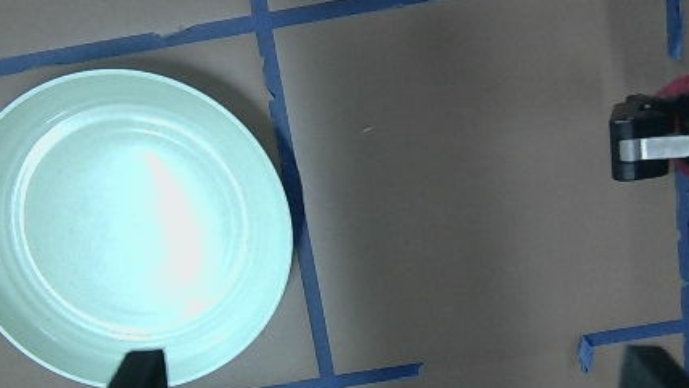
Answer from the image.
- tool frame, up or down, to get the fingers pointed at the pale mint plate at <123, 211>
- down
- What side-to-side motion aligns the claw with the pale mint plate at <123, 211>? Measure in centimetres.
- 15.0 cm left
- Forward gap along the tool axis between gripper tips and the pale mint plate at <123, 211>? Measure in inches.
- 11.6 in
